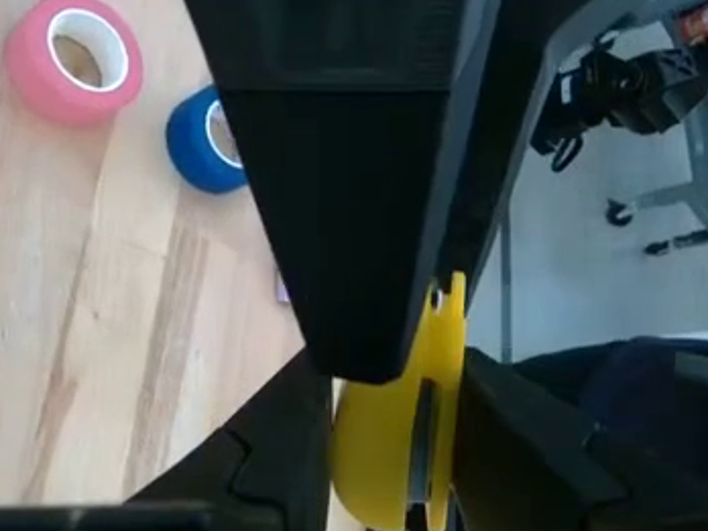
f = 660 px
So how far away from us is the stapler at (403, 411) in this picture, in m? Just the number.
0.092
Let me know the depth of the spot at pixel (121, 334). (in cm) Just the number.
32.4
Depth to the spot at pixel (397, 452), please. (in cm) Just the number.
9.2
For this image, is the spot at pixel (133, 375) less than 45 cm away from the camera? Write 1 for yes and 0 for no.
1
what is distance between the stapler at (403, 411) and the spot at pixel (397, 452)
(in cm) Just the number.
0.6
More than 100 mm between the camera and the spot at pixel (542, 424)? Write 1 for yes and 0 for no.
0
